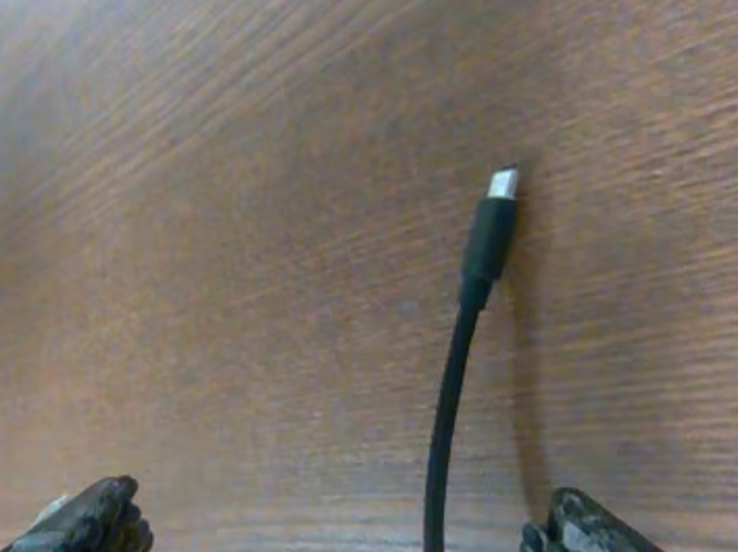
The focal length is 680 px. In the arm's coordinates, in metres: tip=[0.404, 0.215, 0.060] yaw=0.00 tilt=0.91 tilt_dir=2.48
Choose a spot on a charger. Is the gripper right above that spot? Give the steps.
Charger: pixel (455, 396)
Where the gripper would land: (576, 452)
Gap right in the image ≈ -0.027 m
Gap up in the image ≈ 0.010 m
Image right, in the arm's axes = (cos(yaw), sin(yaw)) = (cos(0.00), sin(0.00)) = (1.000, 0.000)
Image up, in the arm's axes = (-sin(yaw), cos(yaw)) = (0.000, 1.000)
Move = gap right · image right + gap up · image up = -0.027 · (1.000, 0.000) + 0.010 · (0.000, 1.000) = (-0.027, 0.010) m
Target = tip + move = (0.404, 0.215) + (-0.027, 0.010) = (0.377, 0.225) m
Length of the move = √((-0.027)² + 0.010²) = 0.029 m
Lined up (within 0.02 m)? 0.029 ≥ 0.02, so no
